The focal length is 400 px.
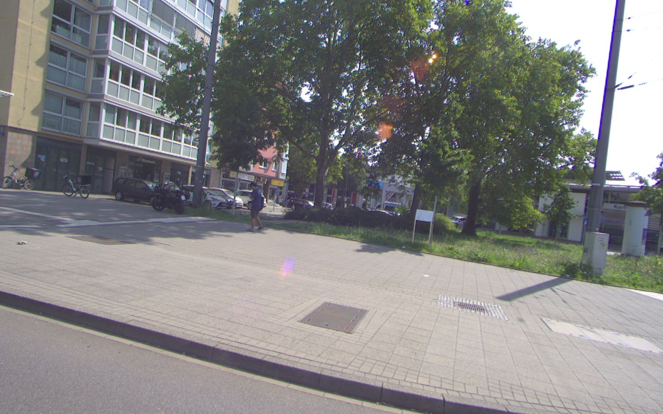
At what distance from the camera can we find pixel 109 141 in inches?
1009

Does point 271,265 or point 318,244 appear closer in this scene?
point 271,265

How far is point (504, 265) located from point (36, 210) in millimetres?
15422

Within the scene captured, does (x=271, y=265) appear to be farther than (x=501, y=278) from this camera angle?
No

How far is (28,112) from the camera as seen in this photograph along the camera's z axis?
21974mm

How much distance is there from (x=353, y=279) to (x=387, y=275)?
46.3 inches

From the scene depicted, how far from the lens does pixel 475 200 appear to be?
37.1 metres

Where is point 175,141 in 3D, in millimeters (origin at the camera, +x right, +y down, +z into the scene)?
(-12674, -5131, 32097)

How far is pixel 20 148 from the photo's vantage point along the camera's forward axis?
2181 centimetres

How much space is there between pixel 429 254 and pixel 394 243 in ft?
4.60

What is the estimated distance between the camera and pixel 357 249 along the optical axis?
491 inches

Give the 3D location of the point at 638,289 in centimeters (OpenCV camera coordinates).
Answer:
(890, 232, 1184)

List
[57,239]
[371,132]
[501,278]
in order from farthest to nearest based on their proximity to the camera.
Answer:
[371,132], [501,278], [57,239]

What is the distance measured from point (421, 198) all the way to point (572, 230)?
2854 cm

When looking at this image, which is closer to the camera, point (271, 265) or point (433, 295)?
point (433, 295)

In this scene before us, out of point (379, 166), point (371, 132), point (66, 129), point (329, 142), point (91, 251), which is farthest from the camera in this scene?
point (371, 132)

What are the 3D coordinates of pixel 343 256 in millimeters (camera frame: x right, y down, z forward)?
(317, 1310, 10928)

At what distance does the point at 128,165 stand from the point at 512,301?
28.4m

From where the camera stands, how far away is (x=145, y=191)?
23812 mm

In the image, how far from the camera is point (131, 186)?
2437 centimetres

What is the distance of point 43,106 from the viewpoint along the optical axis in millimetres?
22788

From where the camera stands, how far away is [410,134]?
25.7 m

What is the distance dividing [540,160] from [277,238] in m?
24.5
